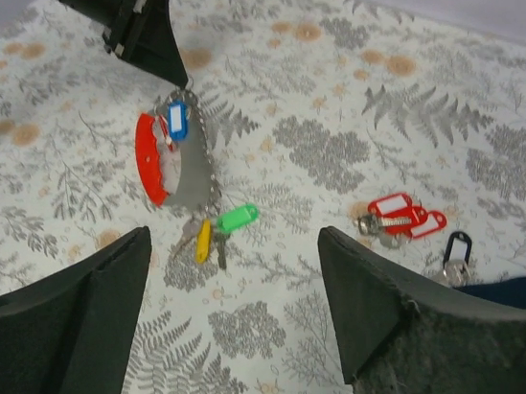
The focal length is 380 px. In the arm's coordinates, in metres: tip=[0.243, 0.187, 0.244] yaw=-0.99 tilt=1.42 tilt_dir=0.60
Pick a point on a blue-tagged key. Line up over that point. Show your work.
Blue-tagged key: pixel (177, 110)
Where the gripper would land: (267, 338)
Error right in the image ≈ -0.099 m
Error up in the image ≈ 0.259 m
Image right, in the arm's axes = (cos(yaw), sin(yaw)) = (cos(-0.99), sin(-0.99)) = (0.549, -0.836)
Image up, in the arm's axes = (-sin(yaw), cos(yaw)) = (0.836, 0.549)
Move = error right × image right + error up × image up = -0.099 × (0.549, -0.836) + 0.259 × (0.836, 0.549) = (0.162, 0.225) m
New position = tip + move = (0.243, 0.187) + (0.162, 0.225) = (0.405, 0.412) m
Distance to move = √(0.162² + 0.225²) = 0.277 m
Lined up already (within 0.02 m)? 0.277 ≥ 0.02, so no
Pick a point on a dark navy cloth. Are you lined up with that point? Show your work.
Dark navy cloth: pixel (519, 292)
Where the gripper would land: (267, 338)
Error right in the image ≈ 0.226 m
Error up in the image ≈ 0.031 m
Image right, in the arm's axes = (cos(yaw), sin(yaw)) = (cos(-0.99), sin(-0.99)) = (0.549, -0.836)
Image up, in the arm's axes = (-sin(yaw), cos(yaw)) = (0.836, 0.549)
Move = error right × image right + error up × image up = 0.226 × (0.549, -0.836) + 0.031 × (0.836, 0.549) = (0.150, -0.172) m
New position = tip + move = (0.243, 0.187) + (0.150, -0.172) = (0.393, 0.015) m
Distance to move = √(0.150² + (-0.172)²) = 0.228 m
Lined up (within 0.02 m)? 0.228 ≥ 0.02, so no
